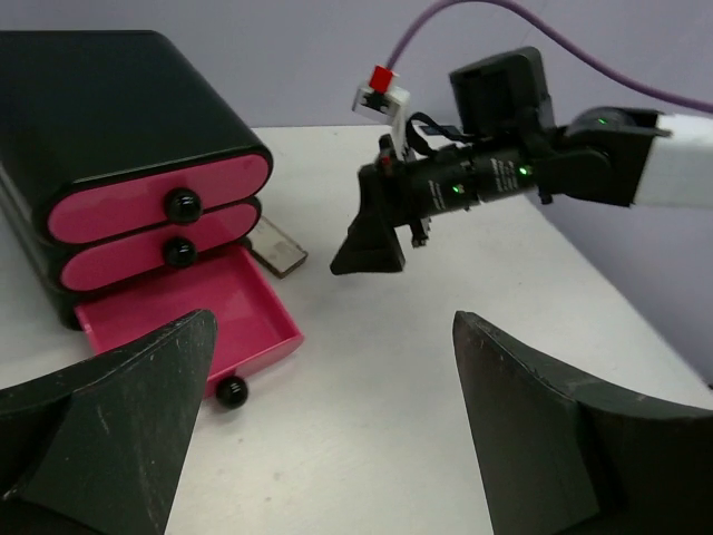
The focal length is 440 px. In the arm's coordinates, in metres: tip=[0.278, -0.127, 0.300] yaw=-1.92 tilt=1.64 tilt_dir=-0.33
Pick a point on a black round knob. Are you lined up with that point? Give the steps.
Black round knob: at (182, 205)
Where the gripper would land if lowered straight down: (230, 527)
Gap right in the picture: about -0.090 m
Gap up in the picture: about 0.177 m
Picture right, in the arm's axes = (cos(yaw), sin(yaw)) = (cos(-1.92), sin(-1.92)) = (-0.342, -0.940)
Picture up, in the arm's axes = (-sin(yaw), cos(yaw)) = (0.940, -0.342)
Move = gap right * picture right + gap up * picture up = -0.090 * (-0.342, -0.940) + 0.177 * (0.940, -0.342) = (0.197, 0.024) m
Target = tip + move = (0.278, -0.127) + (0.197, 0.024) = (0.475, -0.103) m
Distance to move = sqrt(0.197^2 + 0.024^2) = 0.198 m
Lined up (within 0.02 m)? 0.198 >= 0.02, so no
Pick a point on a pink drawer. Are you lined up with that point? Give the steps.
Pink drawer: at (109, 262)
Where the gripper would land if lowered straight down: (230, 527)
Gap right in the picture: about -0.139 m
Gap up in the picture: about 0.158 m
Picture right, in the arm's axes = (cos(yaw), sin(yaw)) = (cos(-1.92), sin(-1.92)) = (-0.342, -0.940)
Picture up, in the arm's axes = (-sin(yaw), cos(yaw)) = (0.940, -0.342)
Move = gap right * picture right + gap up * picture up = -0.139 * (-0.342, -0.940) + 0.158 * (0.940, -0.342) = (0.196, 0.077) m
Target = tip + move = (0.278, -0.127) + (0.196, 0.077) = (0.474, -0.050) m
Distance to move = sqrt(0.196^2 + 0.077^2) = 0.211 m
Lined up (within 0.02 m)? 0.211 >= 0.02, so no
